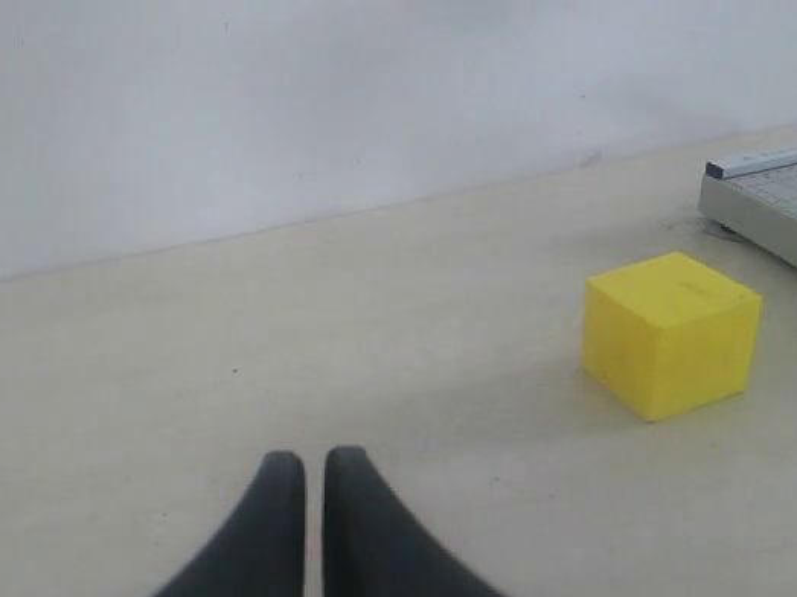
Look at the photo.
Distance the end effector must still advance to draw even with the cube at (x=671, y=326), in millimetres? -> roughly 248 mm
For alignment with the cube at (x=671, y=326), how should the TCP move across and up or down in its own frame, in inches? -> 6.8 in to the right, 2.2 in down
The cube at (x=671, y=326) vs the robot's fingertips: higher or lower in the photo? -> higher
